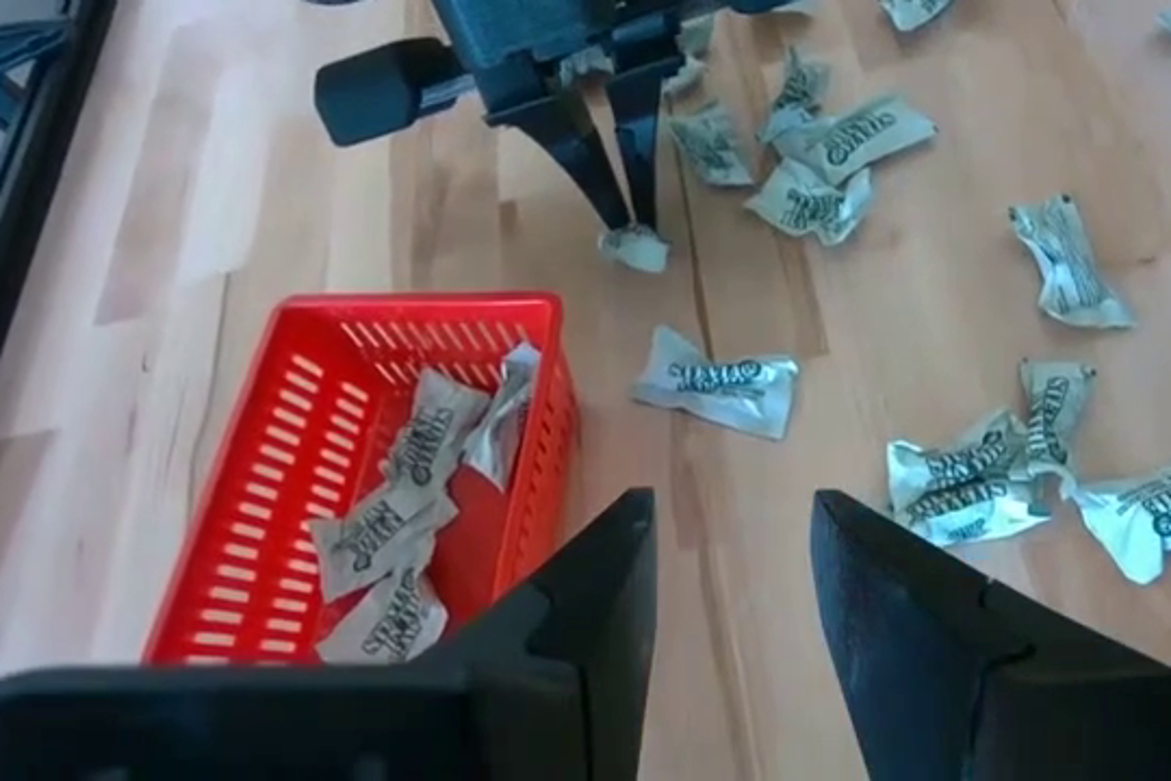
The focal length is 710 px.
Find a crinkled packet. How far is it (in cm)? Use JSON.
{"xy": [736, 393], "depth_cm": 26.1}
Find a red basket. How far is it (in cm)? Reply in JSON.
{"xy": [350, 346], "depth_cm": 26.8}
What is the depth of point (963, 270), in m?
0.266
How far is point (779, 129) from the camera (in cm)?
30.3
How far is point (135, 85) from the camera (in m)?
0.423
